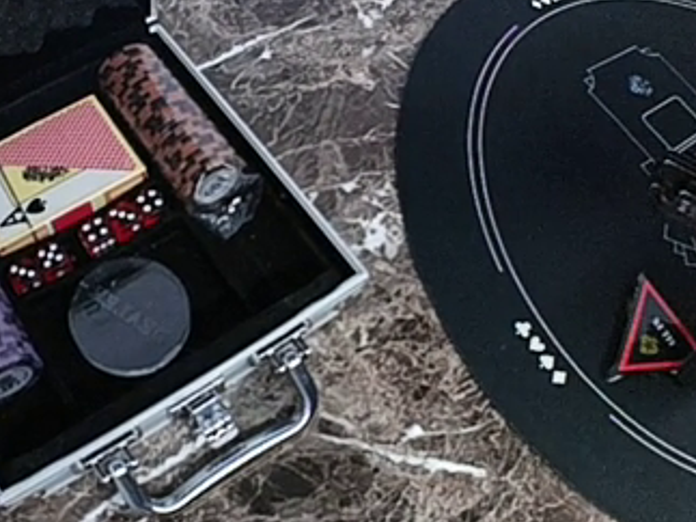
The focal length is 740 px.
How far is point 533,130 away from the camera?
46.1 cm

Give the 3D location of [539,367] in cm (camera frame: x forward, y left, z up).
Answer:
(38.3, -10.2, -5.7)

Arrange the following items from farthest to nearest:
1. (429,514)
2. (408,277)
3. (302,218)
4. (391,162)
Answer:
(391,162), (408,277), (302,218), (429,514)

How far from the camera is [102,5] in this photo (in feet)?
1.264

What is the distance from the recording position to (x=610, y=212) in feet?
1.440

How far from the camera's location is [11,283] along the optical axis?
346 mm

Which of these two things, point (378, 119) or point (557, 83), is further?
point (557, 83)

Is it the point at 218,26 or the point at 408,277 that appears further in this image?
the point at 218,26

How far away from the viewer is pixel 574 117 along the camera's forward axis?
0.472 metres

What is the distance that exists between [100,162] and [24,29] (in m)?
0.087

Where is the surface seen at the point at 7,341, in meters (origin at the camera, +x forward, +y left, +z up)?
(0.309, 0.153, -0.038)

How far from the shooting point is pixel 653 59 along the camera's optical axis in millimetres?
513

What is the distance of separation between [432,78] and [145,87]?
18.8 cm

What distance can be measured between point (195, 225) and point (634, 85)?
0.328 meters

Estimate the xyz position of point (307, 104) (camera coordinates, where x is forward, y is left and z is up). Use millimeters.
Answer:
(449, 25, 96)

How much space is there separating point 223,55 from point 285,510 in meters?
0.284

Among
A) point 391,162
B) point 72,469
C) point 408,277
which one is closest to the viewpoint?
point 72,469

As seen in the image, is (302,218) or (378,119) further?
(378,119)

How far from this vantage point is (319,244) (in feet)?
1.216

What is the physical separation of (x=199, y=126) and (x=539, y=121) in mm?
222

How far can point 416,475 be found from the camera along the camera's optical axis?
1.148 feet

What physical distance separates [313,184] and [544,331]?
0.503ft

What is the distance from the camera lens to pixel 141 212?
37.4 cm
